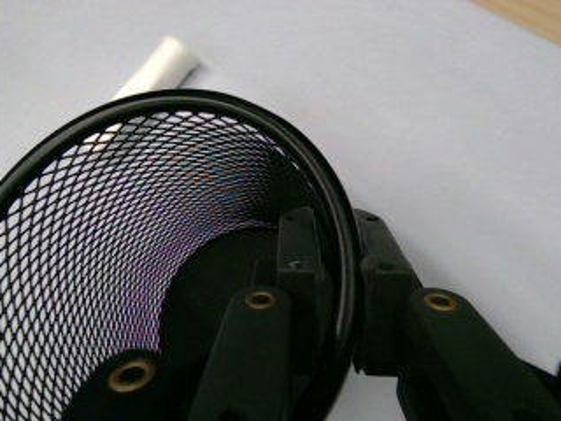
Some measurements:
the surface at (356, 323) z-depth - 79 mm
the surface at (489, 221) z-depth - 195 mm
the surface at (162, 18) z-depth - 287 mm
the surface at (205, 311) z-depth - 182 mm
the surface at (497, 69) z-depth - 228 mm
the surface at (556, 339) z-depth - 170 mm
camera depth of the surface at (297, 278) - 74 mm
